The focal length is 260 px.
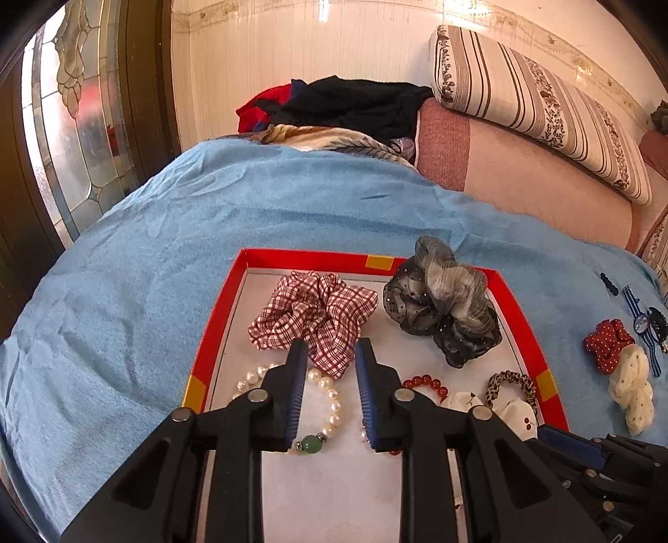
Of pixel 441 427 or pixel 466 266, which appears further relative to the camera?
pixel 466 266

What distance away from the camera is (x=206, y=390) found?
142mm

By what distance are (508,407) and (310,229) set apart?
273mm

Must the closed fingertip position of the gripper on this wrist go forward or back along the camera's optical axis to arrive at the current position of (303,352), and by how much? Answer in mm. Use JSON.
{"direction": "back", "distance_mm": 19}

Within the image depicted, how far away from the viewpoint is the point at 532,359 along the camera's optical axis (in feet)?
0.55

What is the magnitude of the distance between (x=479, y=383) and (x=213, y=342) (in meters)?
0.20

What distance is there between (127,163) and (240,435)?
94.9 cm

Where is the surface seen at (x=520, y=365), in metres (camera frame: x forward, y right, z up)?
(0.176, 0.170, -0.078)

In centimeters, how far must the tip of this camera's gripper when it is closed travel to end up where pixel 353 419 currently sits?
5.8

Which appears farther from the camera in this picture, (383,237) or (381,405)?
(383,237)

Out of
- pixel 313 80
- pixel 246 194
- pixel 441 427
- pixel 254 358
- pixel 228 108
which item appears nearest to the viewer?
pixel 441 427

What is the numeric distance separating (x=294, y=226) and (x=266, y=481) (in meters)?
0.27

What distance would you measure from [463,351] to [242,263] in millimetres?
192

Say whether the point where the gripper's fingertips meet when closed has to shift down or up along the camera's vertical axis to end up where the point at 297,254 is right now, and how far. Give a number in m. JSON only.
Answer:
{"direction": "up", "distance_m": 0.057}

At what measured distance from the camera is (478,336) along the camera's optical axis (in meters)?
0.14

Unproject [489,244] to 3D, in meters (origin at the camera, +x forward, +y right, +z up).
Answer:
(0.295, 0.211, 0.047)

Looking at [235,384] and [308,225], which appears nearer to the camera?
[235,384]

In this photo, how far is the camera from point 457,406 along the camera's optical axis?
4.73 inches

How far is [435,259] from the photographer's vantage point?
0.15 m

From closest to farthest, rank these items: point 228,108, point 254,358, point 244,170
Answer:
point 254,358, point 244,170, point 228,108

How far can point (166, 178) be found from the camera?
408 millimetres

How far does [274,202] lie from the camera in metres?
0.35

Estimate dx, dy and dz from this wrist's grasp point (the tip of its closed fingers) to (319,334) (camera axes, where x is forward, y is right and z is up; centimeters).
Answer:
(3.5, -0.8, -0.1)

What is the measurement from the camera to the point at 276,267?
9.17 inches

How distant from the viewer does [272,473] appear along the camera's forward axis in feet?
0.38

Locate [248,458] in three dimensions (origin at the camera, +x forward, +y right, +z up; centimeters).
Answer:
(5.1, -2.1, -4.5)

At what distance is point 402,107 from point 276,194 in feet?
1.34
